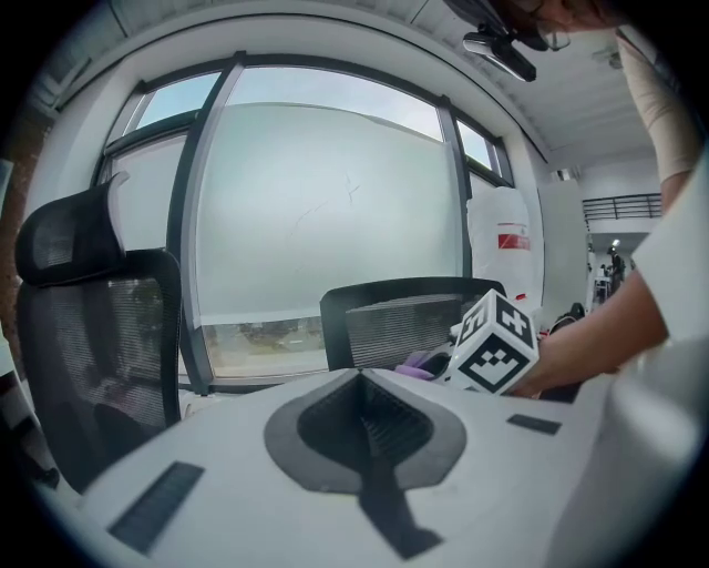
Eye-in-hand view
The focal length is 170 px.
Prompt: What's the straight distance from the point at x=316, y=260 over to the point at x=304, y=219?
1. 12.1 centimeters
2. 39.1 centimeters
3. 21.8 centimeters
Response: 3

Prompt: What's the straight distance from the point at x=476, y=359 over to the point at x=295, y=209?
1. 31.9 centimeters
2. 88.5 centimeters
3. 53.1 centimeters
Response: 2

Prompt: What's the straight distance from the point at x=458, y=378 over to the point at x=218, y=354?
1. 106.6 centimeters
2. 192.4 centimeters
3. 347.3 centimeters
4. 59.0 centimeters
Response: 1

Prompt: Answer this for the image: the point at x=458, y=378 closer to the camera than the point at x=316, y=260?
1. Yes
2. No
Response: 1

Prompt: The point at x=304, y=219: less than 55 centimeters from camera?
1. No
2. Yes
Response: 1

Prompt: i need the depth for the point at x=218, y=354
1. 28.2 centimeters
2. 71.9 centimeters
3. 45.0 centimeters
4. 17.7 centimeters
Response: 2

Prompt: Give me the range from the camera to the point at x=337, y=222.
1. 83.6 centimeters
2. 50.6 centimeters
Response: 1

